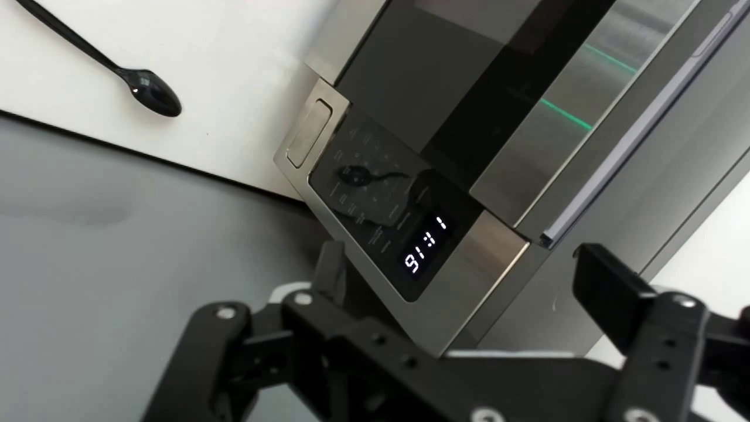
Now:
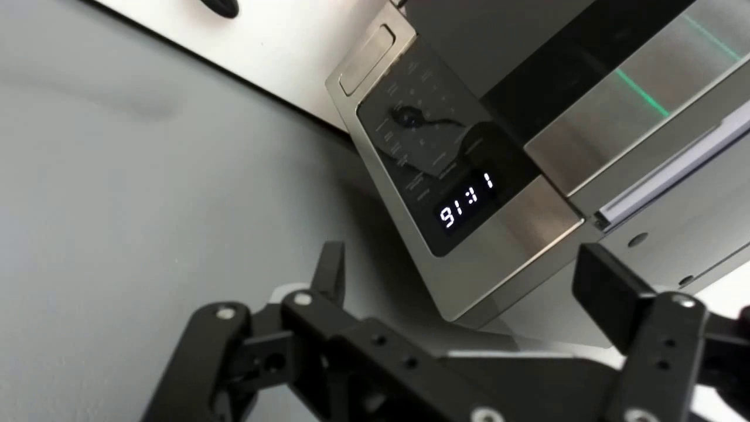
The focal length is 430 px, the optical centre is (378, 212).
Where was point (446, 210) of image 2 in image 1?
[409, 257]
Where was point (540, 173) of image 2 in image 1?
[484, 209]
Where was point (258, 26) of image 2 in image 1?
[201, 118]
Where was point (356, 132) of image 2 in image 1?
[311, 199]
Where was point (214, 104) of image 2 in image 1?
[169, 198]
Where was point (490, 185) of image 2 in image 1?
[443, 227]
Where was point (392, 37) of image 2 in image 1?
[329, 109]
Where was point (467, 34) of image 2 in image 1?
[395, 99]
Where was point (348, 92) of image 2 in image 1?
[297, 164]
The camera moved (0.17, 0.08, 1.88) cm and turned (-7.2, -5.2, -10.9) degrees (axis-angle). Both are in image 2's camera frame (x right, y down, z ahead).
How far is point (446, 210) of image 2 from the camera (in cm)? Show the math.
In image 1: (409, 257)
Lens distortion: small
Corrected for the turn = (409, 257) rotated by (7.2, 5.2, 10.9) degrees = (444, 212)
Disparity in x = 444 - 446 = -2 px, too small to triangulate
Depth by eye ≈ 28.7 cm
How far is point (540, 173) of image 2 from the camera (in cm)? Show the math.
In image 1: (484, 209)
Lens distortion: small
Corrected for the turn = (484, 209) rotated by (7.2, 5.2, 10.9) degrees = (531, 179)
Disparity in x = 531 - 540 = -9 px, too small to triangulate
Depth by eye ≈ 24.7 cm
